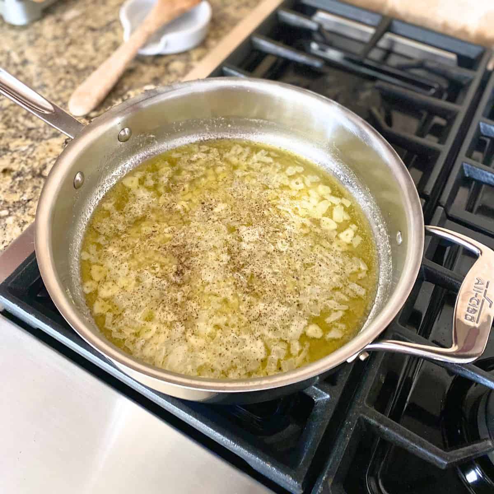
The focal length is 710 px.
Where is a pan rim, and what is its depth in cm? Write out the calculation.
Location: (227, 383)
Edge pixels: (34, 231), (420, 264)
Apparent size = sqrt((420 - 34)^2 + (264 - 231)^2) = 387 px
Real size ≈ 28.3 cm
Depth = focal length * real size / apparent size = 710 * 28.3 / 387 = 51.9 cm
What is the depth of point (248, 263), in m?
0.627
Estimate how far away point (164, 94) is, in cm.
64.9
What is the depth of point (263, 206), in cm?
67.3
